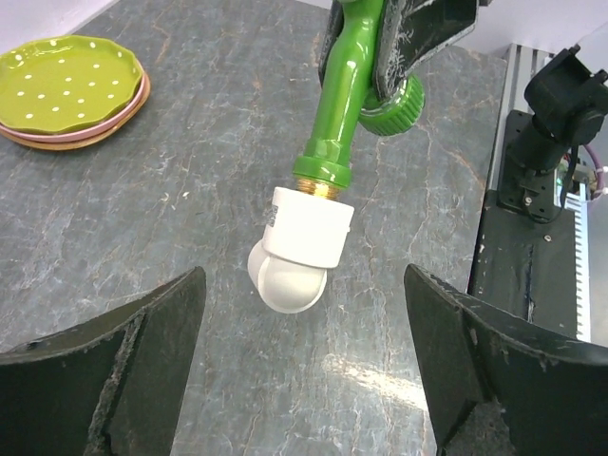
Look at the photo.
Compute the depth of the spot at column 221, row 387 in camera coordinates. Measure in inches. Reply in plain English. -> About 13.6in from the camera.
Which one is deeper in the image, the spot at column 469, row 303 or the spot at column 399, row 357? Reply in plain English. -> That's the spot at column 399, row 357.
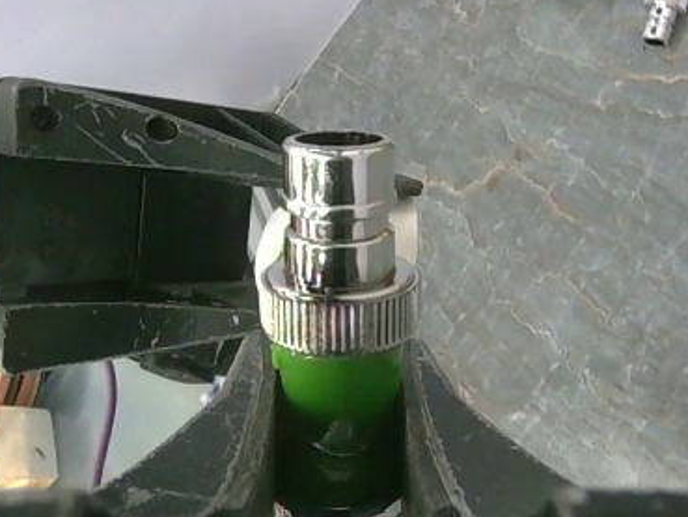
Compute the depth of the spot at column 379, row 376 in camera coordinates. Measure in inches. Reply in plain English. -> About 4.6in from the camera.
Which one is deeper in the image, the spot at column 599, row 161 or the spot at column 323, row 277? Reply in plain English. -> That's the spot at column 599, row 161.
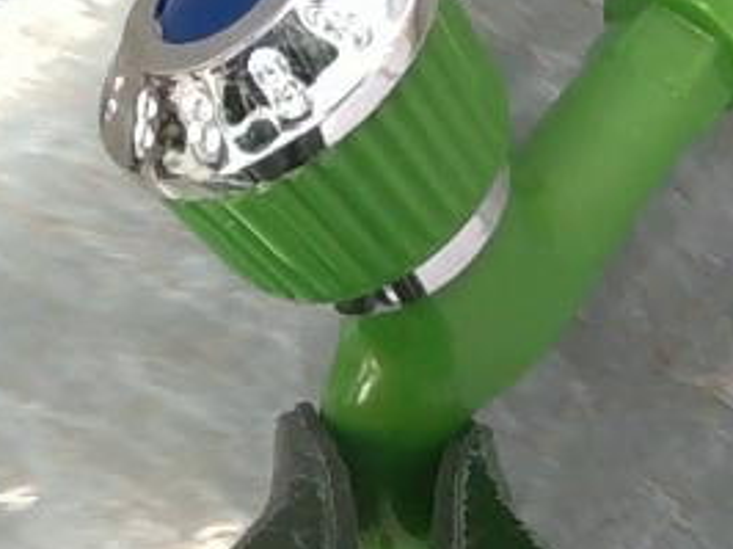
Compute the depth of the spot at column 12, row 547 in camera coordinates. Measure in inches. Reply in plain English. -> About 7.8in from the camera.
Which one is deeper in the image, the spot at column 312, row 528 or the spot at column 92, row 406? Reply in plain English. -> That's the spot at column 92, row 406.
